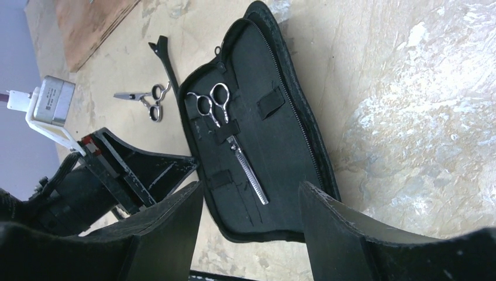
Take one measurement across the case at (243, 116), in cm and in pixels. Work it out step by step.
Physical span ~ 21.5 cm
Opposite edges: (219, 46), (288, 240)
Apparent span = sqrt((288 - 219)**2 + (240 - 46)**2) = 206 px
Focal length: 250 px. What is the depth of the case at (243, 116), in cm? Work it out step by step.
Depth = focal length * physical span / apparent span = 250 * 21.5 / 206 = 26.1 cm
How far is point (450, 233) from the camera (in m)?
0.18
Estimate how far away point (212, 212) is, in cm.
32.1
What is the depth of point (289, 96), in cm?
21.1
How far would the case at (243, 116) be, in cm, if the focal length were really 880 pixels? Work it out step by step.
Depth = focal length * physical span / apparent span = 880 * 21.5 / 206 = 91.8 cm
